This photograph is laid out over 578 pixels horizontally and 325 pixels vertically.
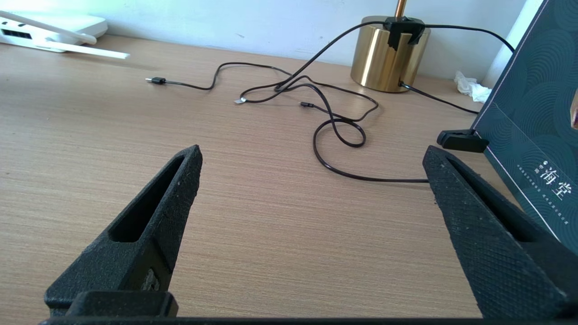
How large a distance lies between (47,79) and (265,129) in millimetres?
351

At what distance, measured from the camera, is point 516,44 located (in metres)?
0.503

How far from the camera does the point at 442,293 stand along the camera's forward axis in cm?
22.4

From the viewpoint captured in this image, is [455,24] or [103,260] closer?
[103,260]

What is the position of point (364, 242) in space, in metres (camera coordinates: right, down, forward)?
(0.065, 0.070, 0.256)

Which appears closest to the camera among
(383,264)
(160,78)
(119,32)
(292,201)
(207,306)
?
(207,306)

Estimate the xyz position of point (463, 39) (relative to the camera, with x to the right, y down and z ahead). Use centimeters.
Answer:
(32.4, -23.2, 53.6)

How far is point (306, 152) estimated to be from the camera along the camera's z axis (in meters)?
0.351

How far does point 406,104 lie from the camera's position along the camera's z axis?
47.3 centimetres

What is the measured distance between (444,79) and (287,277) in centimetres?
52.8

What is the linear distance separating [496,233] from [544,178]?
0.298 meters

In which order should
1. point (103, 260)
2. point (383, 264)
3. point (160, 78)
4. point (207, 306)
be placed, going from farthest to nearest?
point (160, 78)
point (383, 264)
point (207, 306)
point (103, 260)

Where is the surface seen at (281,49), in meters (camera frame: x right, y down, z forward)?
(-0.019, -0.231, 0.586)

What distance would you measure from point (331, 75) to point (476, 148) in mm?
273

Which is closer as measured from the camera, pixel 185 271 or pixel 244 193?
pixel 185 271

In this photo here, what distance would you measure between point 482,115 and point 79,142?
1.699 feet

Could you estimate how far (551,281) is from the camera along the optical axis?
0.062m

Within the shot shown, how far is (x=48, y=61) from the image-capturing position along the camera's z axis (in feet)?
1.576

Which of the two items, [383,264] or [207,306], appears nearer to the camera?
[207,306]

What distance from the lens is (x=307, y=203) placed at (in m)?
0.286

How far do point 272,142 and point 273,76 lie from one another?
0.661 feet

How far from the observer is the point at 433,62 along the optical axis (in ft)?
1.862

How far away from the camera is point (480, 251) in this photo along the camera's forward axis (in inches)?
3.32
